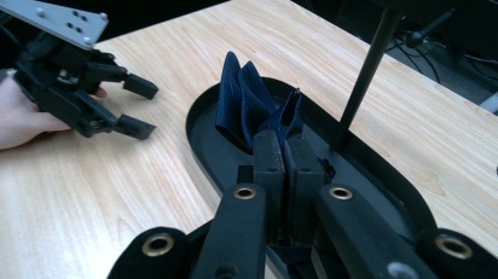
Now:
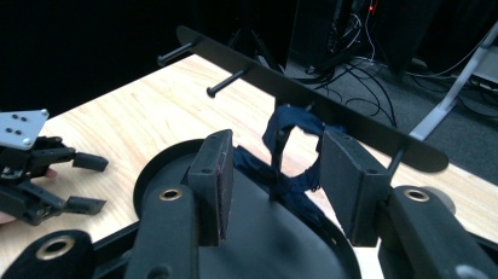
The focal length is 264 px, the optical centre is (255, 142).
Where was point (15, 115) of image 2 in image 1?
[75, 12]
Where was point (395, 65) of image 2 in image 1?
[455, 44]
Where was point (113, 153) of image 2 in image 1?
[161, 83]
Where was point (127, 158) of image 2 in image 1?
[176, 90]
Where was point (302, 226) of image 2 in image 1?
[366, 182]
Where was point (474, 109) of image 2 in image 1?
out of view
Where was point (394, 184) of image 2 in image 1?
[473, 153]
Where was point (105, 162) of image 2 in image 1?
[155, 89]
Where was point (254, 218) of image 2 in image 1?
hidden
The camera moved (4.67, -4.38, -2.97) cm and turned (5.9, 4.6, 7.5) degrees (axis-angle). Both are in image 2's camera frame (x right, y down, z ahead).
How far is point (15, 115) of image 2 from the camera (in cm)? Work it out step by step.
Match in image 1: (75, 12)
Lens distortion: small
Corrected for the turn = (75, 12) rotated by (-5.9, -4.6, -7.5) degrees = (36, 63)
Parallax in y = 63 − 115 = -52 px
Pixels from centre = 63 − 142 = -79 px
Depth = (focal length × move down − pixels from centre × move ahead) ÷ parallax = (264 × (-4.38) − (-79) × (-2.97)) ÷ (-52) = (-1156.32 − 234.63) ÷ (-52) = -1390.95 ÷ (-52) = 26.7 cm
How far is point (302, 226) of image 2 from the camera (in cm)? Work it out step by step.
Match in image 1: (366, 182)
Lens distortion: small
Corrected for the turn = (366, 182) rotated by (-5.9, -4.6, -7.5) degrees = (350, 195)
Parallax in x = 350 − 302 = 48 px
Pixels from centre = 350 − 255 = 95 px
Depth = (focal length × move right − pixels from centre × move ahead) ÷ parallax = (264 × 4.67 − 95 × (-2.97)) ÷ 48 = (1232.88 − (-282.15)) ÷ 48 = 1515.03 ÷ 48 = 31.6 cm
